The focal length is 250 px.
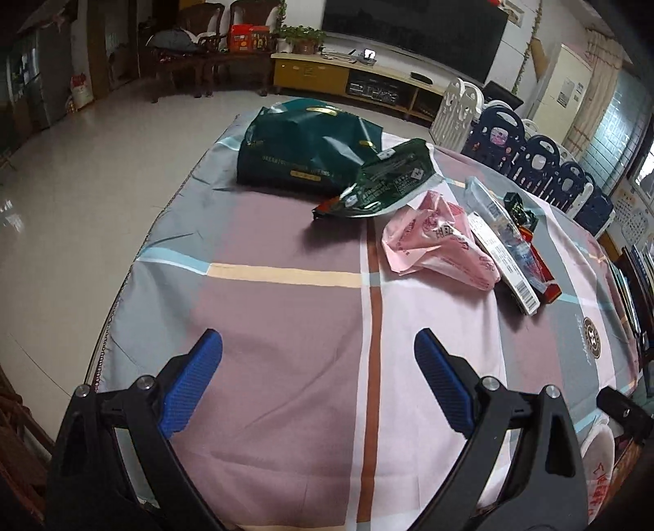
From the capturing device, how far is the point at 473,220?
237mm

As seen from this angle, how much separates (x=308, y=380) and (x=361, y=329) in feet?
0.183

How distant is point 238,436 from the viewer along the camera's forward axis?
125 mm

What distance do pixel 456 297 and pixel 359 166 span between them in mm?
161

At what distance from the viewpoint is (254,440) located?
0.412ft

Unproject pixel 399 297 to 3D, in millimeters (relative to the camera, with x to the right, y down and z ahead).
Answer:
(71, 30, 206)

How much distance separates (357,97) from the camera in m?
1.749

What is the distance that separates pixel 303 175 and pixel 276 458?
0.802ft

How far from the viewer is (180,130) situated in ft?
4.366

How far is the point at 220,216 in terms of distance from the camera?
23.0 cm

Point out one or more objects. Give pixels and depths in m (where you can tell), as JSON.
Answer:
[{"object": "clear plastic wrapper", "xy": [490, 213]}, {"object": "crumpled pink plastic bag", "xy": [440, 244], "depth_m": 0.205}, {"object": "large teal bag", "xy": [302, 145], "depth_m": 0.229}, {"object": "dark green foil packet", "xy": [384, 179], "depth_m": 0.225}, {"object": "barcode", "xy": [527, 296], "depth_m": 0.190}]

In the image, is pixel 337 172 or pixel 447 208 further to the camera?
pixel 337 172

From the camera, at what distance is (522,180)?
116.5cm

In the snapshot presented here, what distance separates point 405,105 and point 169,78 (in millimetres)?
2350

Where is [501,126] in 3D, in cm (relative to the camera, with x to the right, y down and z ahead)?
(104.9, -76.9, 97.3)

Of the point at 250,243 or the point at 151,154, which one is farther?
the point at 151,154

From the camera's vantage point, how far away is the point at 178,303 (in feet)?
0.553
